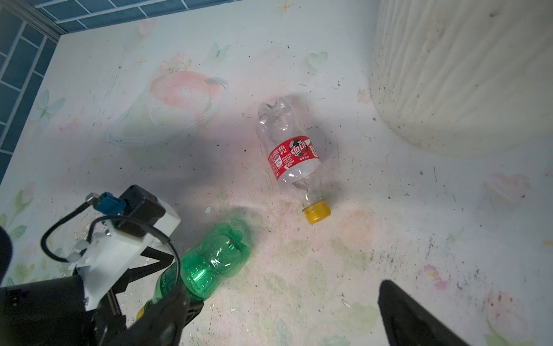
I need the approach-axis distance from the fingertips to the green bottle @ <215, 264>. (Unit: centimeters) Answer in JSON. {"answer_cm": 10.2}
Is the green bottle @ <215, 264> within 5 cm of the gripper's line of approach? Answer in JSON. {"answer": false}
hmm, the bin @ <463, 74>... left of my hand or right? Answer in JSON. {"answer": "right"}
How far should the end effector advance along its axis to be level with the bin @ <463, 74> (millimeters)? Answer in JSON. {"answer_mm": 96}
